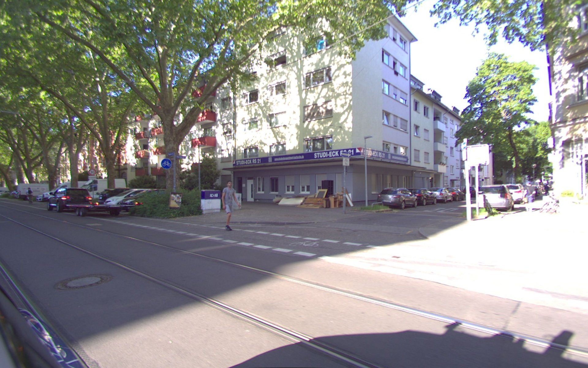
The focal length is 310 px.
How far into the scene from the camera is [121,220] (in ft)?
49.4

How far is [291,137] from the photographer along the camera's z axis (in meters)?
27.5

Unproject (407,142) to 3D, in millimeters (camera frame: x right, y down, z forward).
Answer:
(12461, -4111, 32265)

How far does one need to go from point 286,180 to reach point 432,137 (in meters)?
22.4

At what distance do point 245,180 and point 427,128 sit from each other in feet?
76.0

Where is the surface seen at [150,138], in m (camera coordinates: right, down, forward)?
(-20.97, -6.57, 46.25)

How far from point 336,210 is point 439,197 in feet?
47.4

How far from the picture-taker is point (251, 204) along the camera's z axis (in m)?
27.7

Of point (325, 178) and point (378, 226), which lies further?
point (325, 178)

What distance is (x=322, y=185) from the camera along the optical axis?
82.7 feet

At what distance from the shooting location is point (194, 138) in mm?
35822

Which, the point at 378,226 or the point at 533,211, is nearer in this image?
the point at 378,226

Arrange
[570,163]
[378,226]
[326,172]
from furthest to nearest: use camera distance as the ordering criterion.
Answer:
[326,172] → [570,163] → [378,226]

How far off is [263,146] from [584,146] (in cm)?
2280

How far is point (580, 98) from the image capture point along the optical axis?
53.3 feet

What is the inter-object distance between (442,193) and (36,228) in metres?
29.4

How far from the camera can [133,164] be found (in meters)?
50.1

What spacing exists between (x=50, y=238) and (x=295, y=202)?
16.7 m

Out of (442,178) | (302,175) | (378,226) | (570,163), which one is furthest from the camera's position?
(442,178)

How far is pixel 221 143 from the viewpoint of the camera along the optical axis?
112 feet

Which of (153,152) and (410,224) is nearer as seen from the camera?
(410,224)

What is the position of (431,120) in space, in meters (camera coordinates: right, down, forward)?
(18.26, -7.83, 39.12)

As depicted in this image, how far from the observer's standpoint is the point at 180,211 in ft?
55.9
